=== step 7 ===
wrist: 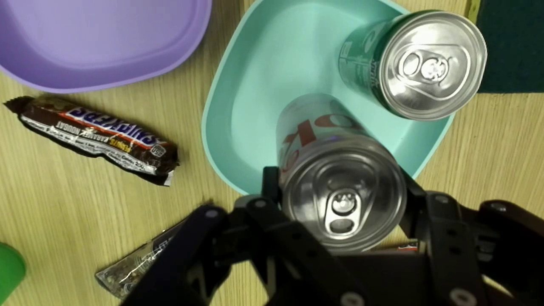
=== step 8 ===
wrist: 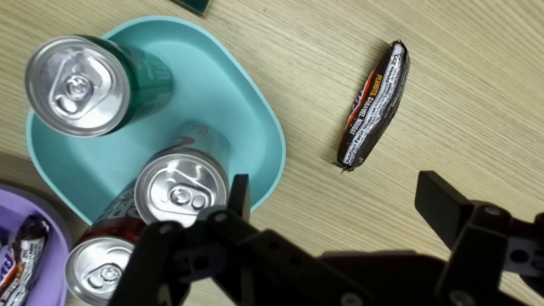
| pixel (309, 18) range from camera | 27 centimeters |
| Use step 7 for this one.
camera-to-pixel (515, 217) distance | 11 centimeters |
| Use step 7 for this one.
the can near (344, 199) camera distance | 14 centimeters |
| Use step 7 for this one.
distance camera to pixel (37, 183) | 30 centimeters |
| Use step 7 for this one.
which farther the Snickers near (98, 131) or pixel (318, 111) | The Snickers near (98, 131) |
